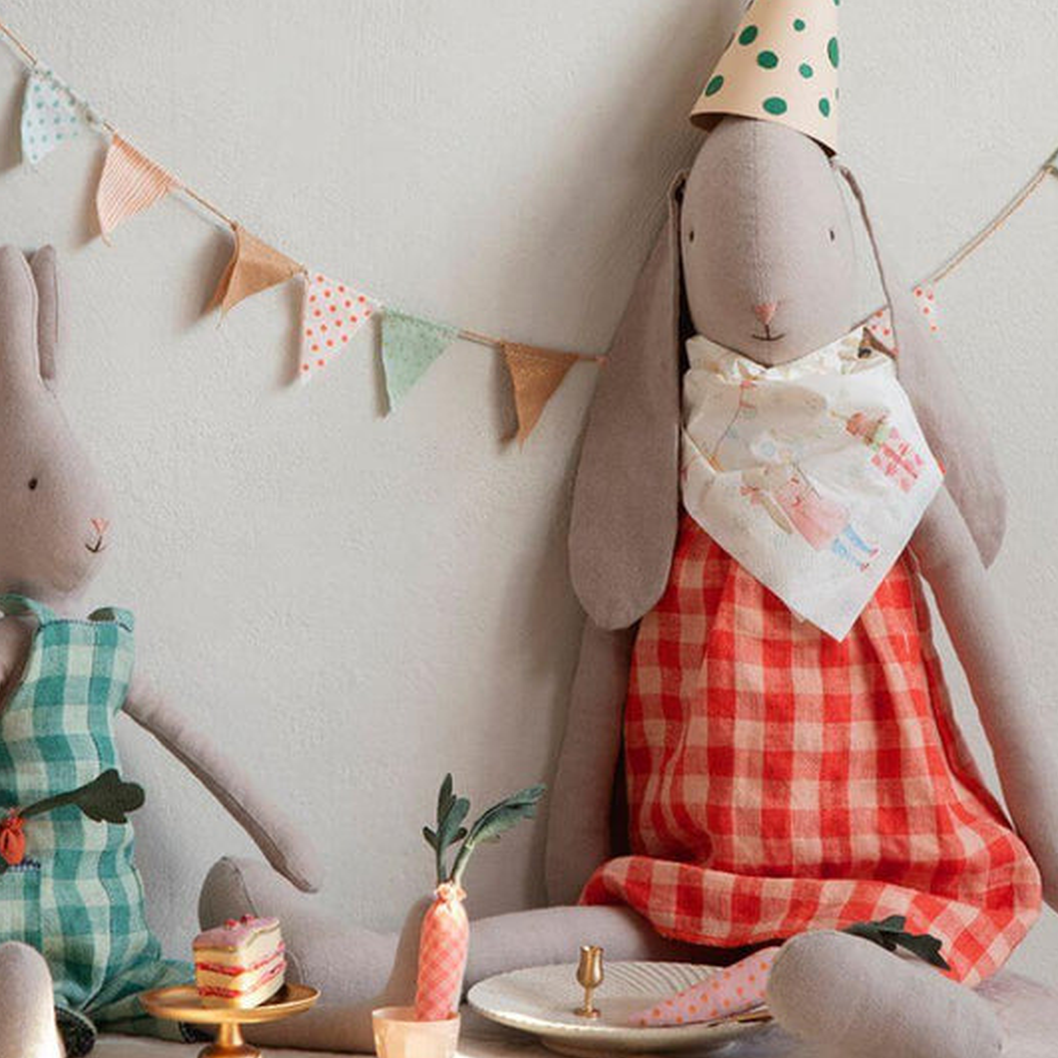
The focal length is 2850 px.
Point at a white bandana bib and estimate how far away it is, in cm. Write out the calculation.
Pixel: (805, 471)
Opposite edges: (706, 339), (873, 594)
Size in pixels = √((873 − 706)² + (594 − 339)²) = 305 px
Physical size ≈ 14.3 cm
Depth = focal length × physical size / size in pixels = 2850 × 14.3 / 305 = 133.6 cm
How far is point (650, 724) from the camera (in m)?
1.369
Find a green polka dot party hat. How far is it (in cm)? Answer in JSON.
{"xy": [788, 28], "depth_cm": 135.8}
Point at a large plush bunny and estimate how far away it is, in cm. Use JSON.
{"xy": [772, 616], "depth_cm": 133.7}
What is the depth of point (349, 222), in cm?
136.7
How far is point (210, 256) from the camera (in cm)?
134.6
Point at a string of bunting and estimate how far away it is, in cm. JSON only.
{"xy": [339, 297], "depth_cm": 136.1}
